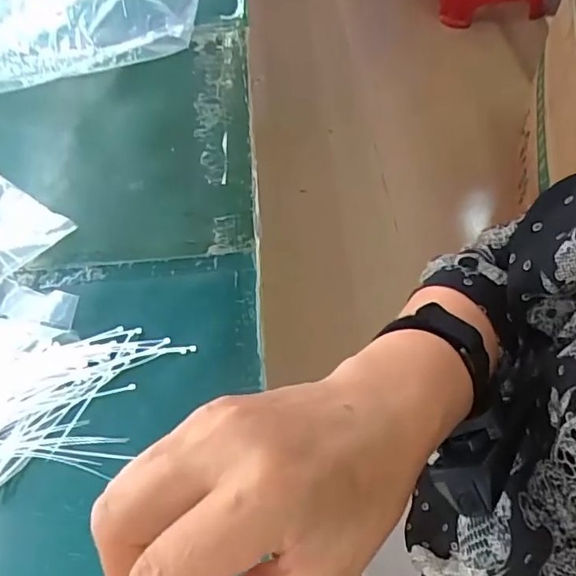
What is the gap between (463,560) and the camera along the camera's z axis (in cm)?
34.5

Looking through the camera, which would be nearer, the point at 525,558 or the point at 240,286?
the point at 525,558

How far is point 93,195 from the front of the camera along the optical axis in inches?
22.14

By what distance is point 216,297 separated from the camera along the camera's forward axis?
0.483m

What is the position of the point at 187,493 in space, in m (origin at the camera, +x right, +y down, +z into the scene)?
(-0.031, 0.064, 0.168)

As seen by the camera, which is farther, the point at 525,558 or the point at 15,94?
the point at 15,94

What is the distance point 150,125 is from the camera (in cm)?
62.8

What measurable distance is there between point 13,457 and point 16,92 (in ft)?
1.470

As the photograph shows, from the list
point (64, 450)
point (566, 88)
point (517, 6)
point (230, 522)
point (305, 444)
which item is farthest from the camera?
point (517, 6)

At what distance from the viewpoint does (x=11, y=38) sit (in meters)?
0.686

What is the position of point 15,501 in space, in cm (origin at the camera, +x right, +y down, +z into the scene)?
(-19.9, 15.7, 40.3)

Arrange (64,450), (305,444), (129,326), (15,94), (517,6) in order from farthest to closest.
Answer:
(517,6) > (15,94) > (129,326) > (64,450) > (305,444)

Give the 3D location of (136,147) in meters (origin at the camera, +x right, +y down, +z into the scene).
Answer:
(-0.166, -0.154, 0.605)

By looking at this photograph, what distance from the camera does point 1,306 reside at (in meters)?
0.499

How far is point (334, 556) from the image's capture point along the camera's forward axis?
0.577ft

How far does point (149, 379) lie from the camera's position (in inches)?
17.53

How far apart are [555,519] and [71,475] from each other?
33.2cm

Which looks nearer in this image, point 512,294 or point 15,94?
point 512,294

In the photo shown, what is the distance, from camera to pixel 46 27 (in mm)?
672

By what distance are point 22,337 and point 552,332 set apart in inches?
16.08

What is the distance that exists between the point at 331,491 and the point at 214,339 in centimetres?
30.3

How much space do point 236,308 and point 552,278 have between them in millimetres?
276

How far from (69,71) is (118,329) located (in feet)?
1.244
